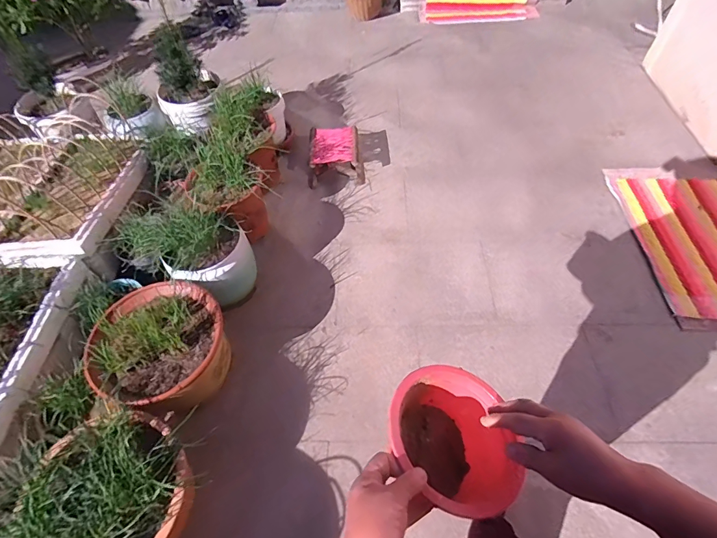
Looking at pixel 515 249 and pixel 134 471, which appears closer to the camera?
pixel 134 471

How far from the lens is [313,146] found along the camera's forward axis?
1921mm

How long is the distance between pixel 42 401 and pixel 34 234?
0.684 m

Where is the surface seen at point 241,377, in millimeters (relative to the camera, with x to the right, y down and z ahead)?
(-412, 384, 1394)

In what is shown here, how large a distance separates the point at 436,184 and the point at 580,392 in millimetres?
1120

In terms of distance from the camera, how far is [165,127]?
5.882 ft

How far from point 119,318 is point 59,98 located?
4.626ft

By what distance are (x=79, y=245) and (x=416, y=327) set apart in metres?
1.274

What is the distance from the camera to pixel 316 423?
129.0cm

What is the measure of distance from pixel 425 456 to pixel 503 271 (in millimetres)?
1270

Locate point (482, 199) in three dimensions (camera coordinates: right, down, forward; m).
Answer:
(0.602, -0.337, 1.922)

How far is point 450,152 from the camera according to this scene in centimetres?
217.1

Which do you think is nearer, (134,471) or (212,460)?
(134,471)

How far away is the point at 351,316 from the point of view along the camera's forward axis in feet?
4.976

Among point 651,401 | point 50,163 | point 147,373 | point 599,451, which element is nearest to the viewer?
point 599,451

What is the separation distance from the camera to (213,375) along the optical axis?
1.251 m

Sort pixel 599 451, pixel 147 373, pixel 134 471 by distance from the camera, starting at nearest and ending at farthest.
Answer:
pixel 599 451 < pixel 134 471 < pixel 147 373

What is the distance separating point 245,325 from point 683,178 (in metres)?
2.255

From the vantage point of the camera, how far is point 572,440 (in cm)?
40.0

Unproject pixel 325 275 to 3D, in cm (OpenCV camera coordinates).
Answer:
(-14.3, 2.9, 168.5)

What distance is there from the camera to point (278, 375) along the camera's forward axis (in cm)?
139.5

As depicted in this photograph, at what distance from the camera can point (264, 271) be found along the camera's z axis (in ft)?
5.676

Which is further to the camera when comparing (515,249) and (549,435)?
(515,249)
